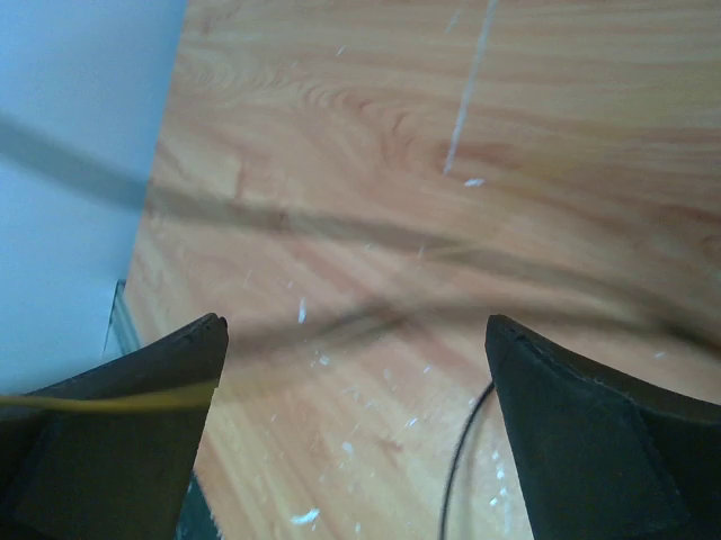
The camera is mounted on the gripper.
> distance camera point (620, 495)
approx. 7.4 cm
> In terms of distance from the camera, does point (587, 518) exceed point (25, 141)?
no
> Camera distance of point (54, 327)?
approx. 72.9 cm
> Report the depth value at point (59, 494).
approx. 6.8 cm
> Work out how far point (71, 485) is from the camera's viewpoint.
approx. 7.1 cm
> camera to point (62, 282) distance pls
approx. 70.7 cm
